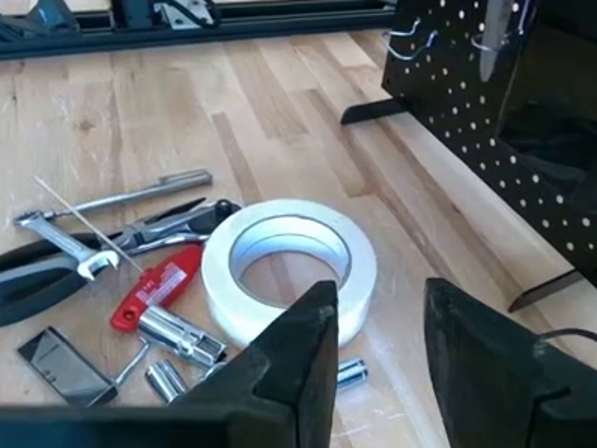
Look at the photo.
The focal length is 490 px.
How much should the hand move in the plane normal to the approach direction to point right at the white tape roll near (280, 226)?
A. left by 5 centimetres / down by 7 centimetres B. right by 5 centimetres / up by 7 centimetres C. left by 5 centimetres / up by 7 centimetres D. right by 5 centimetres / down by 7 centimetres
A. left by 5 centimetres / down by 7 centimetres
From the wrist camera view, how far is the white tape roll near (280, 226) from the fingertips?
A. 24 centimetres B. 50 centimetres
A. 24 centimetres
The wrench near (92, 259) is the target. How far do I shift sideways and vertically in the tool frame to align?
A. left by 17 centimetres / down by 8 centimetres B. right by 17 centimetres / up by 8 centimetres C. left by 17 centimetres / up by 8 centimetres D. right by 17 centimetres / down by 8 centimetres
A. left by 17 centimetres / down by 8 centimetres
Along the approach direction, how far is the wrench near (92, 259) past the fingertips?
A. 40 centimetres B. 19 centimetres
B. 19 centimetres
